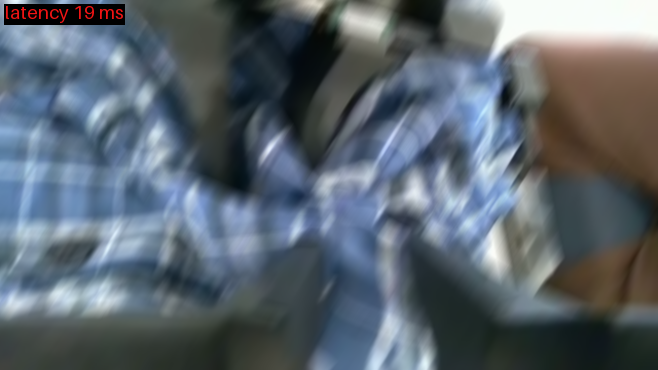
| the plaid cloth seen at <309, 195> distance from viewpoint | 0.11 metres |
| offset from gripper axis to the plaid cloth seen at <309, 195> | left: 0.02 metres, up: 0.01 metres |
